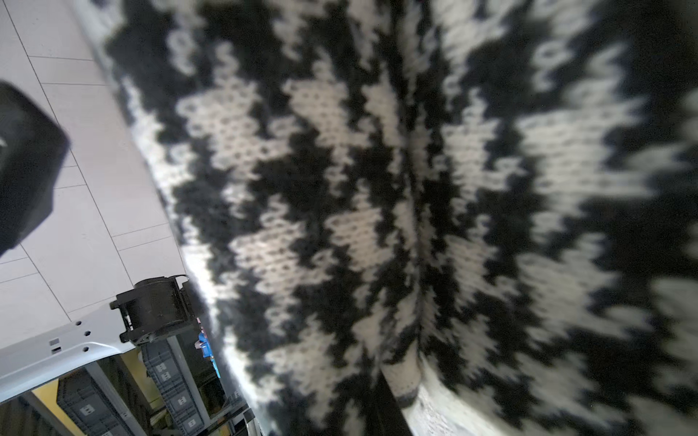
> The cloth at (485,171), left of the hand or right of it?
right
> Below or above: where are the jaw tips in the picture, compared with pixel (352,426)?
above
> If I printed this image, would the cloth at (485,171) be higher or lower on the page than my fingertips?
higher
